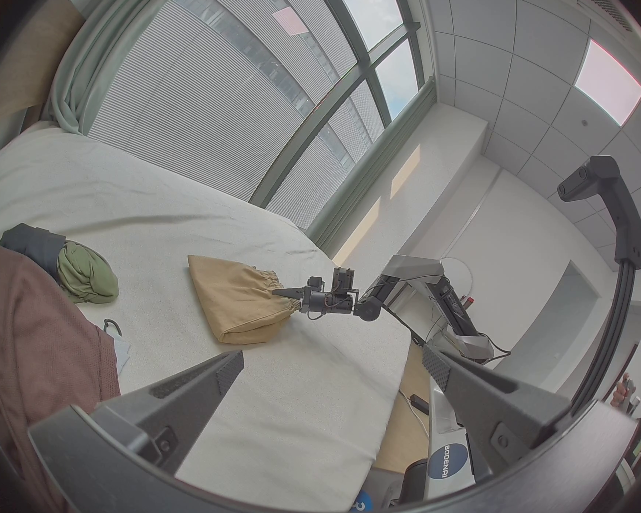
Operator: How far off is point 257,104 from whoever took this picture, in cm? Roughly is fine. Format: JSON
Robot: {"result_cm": 104}
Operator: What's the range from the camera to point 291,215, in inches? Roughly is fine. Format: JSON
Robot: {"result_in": 75}
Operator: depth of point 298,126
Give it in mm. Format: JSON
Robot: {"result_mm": 1366}
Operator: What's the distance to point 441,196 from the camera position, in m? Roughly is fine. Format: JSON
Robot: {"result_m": 1.97}
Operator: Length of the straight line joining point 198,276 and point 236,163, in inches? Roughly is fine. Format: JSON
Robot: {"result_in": 46}
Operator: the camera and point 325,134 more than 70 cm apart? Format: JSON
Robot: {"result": true}
